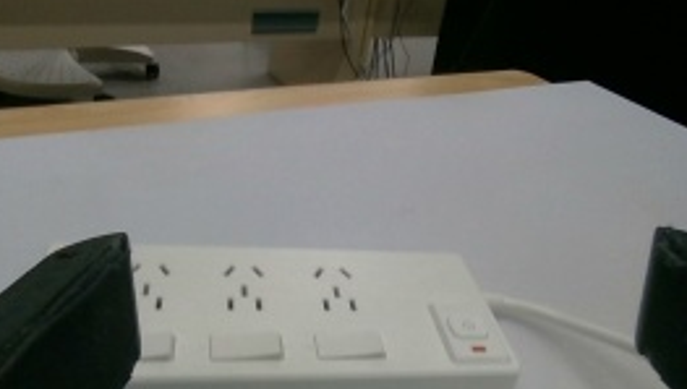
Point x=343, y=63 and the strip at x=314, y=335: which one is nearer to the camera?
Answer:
the strip at x=314, y=335
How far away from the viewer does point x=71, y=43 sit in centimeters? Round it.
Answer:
137 cm
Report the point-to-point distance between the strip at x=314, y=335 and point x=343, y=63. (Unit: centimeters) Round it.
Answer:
163 cm
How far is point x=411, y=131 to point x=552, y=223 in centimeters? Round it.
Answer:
16 cm
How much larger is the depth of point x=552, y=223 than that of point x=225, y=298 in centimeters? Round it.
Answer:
16 cm
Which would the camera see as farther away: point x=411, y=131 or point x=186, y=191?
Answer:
point x=411, y=131
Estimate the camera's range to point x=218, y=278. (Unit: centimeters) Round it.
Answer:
27 cm
